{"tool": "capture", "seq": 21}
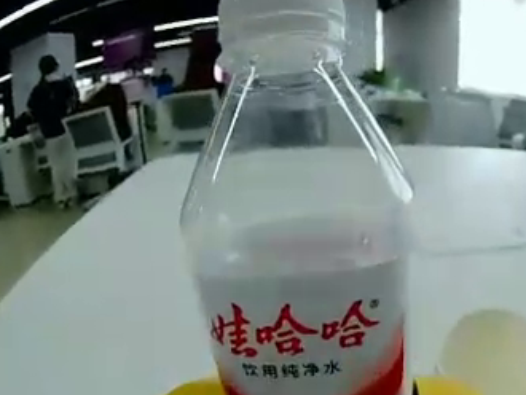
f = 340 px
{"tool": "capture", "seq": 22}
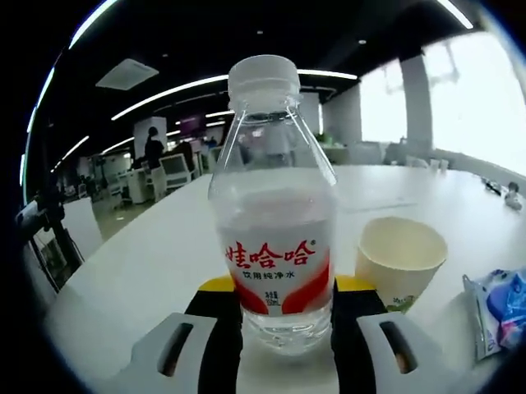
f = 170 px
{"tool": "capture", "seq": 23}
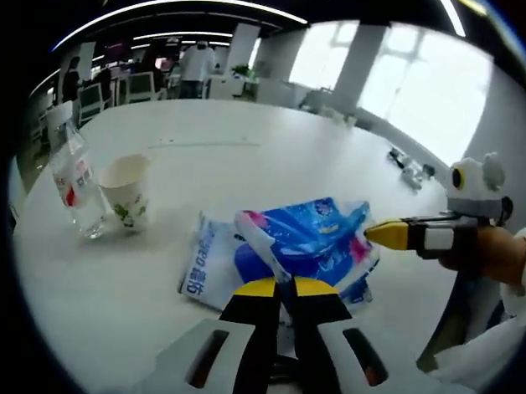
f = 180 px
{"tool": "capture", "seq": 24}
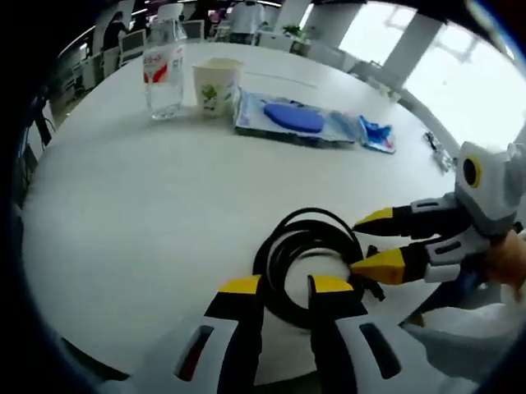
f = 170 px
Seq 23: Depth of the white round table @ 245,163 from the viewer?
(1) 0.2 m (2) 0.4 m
(2) 0.4 m
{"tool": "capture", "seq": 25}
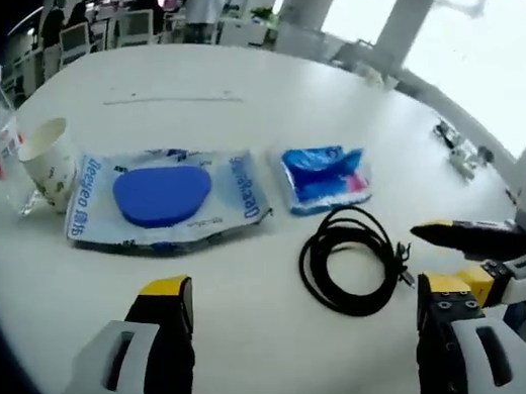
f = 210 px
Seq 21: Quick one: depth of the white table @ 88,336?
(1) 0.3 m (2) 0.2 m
(1) 0.3 m
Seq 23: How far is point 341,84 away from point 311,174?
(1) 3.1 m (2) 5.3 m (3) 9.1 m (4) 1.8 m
(1) 3.1 m
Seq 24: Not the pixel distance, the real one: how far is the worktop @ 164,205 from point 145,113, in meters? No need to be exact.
0.2 m
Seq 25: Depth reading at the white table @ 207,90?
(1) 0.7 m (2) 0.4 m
(2) 0.4 m
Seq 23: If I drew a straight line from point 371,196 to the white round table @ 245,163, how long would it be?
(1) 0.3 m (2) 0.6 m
(1) 0.3 m
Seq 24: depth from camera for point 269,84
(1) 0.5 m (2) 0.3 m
(2) 0.3 m
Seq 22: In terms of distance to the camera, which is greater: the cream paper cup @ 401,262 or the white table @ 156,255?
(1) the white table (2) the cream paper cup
(1) the white table
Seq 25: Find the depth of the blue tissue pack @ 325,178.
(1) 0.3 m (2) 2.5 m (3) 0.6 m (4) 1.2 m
(1) 0.3 m
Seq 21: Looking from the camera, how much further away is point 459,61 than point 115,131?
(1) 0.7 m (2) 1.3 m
(2) 1.3 m
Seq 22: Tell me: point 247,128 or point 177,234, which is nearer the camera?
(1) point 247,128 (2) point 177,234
(1) point 247,128
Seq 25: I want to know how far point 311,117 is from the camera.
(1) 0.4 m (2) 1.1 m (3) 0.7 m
(1) 0.4 m
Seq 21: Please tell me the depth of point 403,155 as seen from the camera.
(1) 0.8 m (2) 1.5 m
(1) 0.8 m
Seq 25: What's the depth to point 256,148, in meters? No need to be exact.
0.3 m
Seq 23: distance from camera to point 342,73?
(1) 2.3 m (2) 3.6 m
(1) 2.3 m
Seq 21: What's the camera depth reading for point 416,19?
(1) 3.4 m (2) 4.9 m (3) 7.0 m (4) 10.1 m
(2) 4.9 m
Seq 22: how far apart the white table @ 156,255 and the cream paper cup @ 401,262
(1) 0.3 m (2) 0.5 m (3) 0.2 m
(1) 0.3 m
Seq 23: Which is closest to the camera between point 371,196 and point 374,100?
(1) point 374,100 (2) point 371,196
(2) point 371,196
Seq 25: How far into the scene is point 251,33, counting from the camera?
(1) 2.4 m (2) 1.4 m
(1) 2.4 m
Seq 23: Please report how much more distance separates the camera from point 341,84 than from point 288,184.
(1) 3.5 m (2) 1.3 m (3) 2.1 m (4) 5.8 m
(3) 2.1 m
